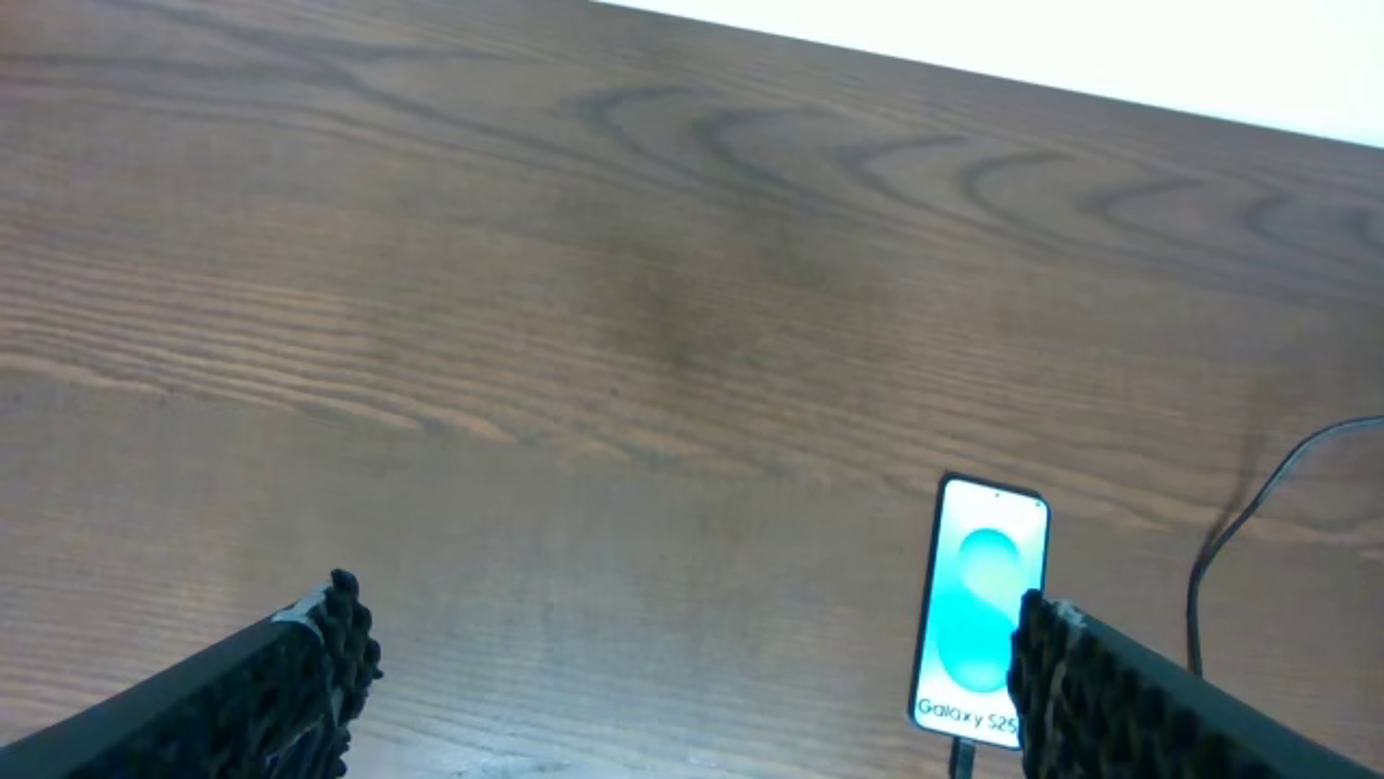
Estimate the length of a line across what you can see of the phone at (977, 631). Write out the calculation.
Physical size ≈ 15.8 cm
Endpoints: (963, 737), (998, 486)
Size in the image = √((998 − 963)² + (737 − 486)²) = 253 px
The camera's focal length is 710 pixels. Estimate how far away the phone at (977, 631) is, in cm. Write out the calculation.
Distance = focal length × physical size / size in the image = 710 × 15.8 / 253 = 44.3 cm
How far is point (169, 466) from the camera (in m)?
0.42
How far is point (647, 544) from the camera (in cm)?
44.2
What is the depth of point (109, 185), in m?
0.47
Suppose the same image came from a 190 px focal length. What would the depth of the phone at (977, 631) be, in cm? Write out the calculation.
Distance = focal length × physical size / size in the image = 190 × 15.8 / 253 = 11.9 cm
